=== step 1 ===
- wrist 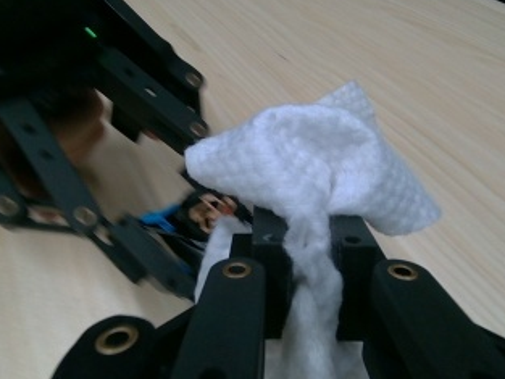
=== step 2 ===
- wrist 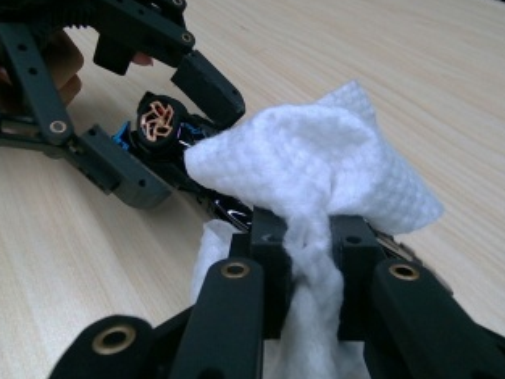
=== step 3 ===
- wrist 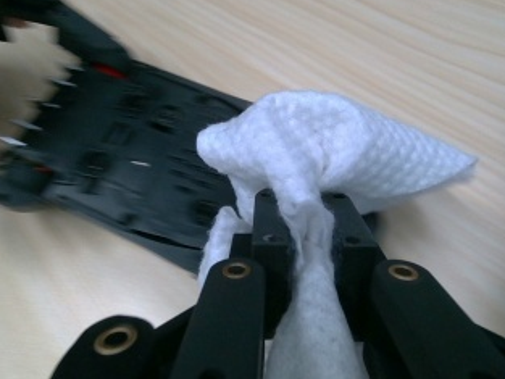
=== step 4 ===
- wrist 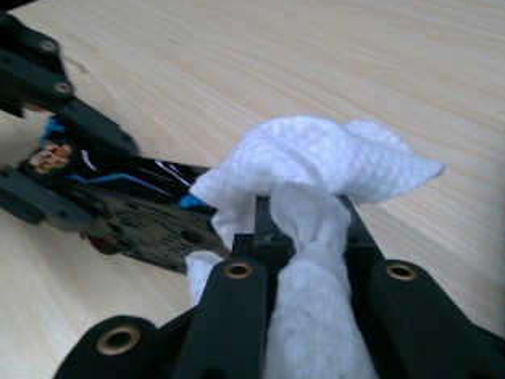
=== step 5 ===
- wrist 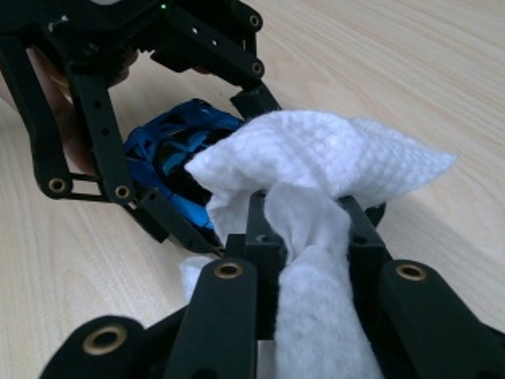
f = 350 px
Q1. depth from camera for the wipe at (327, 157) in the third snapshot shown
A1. About 3.4 inches.

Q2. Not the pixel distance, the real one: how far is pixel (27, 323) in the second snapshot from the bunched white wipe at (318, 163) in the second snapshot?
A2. About 5.8 inches.

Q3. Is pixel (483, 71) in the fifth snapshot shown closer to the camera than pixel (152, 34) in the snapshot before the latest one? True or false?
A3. True.

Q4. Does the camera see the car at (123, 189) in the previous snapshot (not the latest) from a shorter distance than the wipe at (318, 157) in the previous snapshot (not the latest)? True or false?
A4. False.

